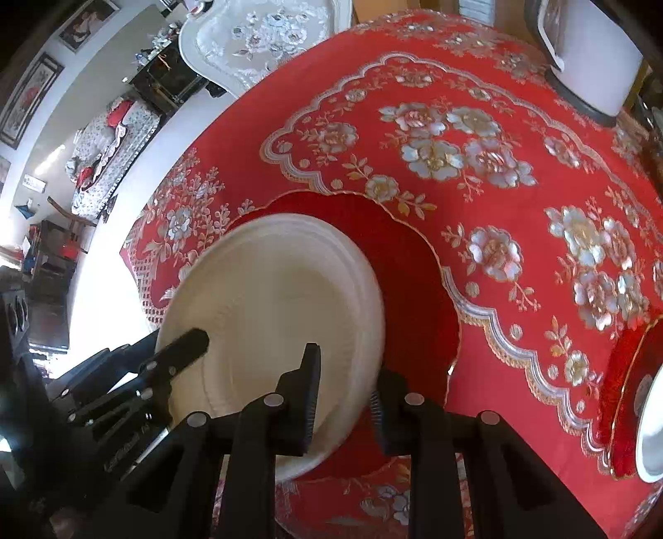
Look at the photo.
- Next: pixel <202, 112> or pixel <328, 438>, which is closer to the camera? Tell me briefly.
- That's pixel <328, 438>.
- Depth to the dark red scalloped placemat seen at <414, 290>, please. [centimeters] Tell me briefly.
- The camera is 13.9cm from the dark red scalloped placemat seen at <414, 290>.
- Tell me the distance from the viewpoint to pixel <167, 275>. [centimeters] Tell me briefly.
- 26.9cm, roughly.
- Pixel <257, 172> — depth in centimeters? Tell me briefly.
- Roughly 25.9cm from the viewpoint.
